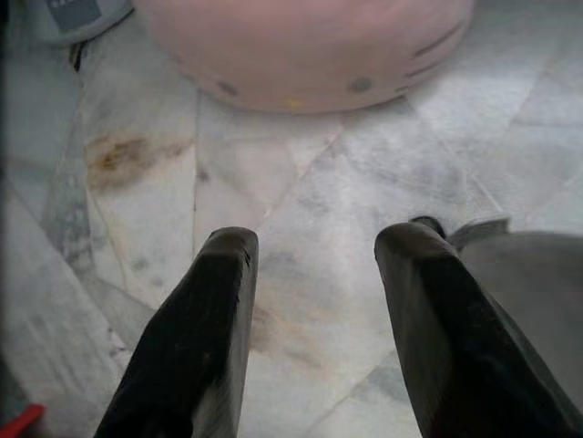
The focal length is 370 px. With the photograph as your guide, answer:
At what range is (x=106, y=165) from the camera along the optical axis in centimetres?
73.7

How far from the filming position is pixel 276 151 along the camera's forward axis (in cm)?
64.6

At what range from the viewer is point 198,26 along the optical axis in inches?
16.24

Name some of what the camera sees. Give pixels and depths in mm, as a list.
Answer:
- pillow (305, 46): 410 mm
- brown stain (123, 154): 726 mm

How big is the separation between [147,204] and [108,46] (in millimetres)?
338

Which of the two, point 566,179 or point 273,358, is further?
point 273,358

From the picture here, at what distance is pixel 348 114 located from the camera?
61.2 cm

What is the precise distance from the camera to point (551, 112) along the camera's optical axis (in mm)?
548

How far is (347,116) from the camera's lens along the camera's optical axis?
2.011 feet

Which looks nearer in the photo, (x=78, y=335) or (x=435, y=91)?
(x=435, y=91)

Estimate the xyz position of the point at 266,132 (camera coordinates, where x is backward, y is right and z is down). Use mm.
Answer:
(-649, -48, -148)

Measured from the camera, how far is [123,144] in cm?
72.6

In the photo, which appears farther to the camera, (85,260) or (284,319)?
(85,260)

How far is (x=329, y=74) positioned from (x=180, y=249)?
16.70 inches

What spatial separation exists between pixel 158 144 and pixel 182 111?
79 mm

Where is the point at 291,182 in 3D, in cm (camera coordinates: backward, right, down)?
(-64.2, -0.5, -6.1)

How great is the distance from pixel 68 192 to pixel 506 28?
845mm

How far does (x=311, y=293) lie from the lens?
641 millimetres
